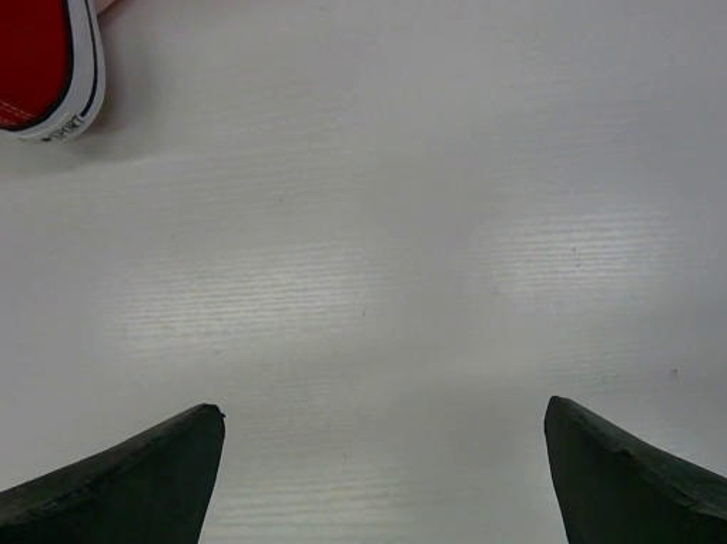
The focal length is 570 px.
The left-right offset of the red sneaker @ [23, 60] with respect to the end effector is 15.7 cm left.
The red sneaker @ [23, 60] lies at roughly 24.0 cm from the camera.
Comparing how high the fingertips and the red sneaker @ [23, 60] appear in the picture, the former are lower.
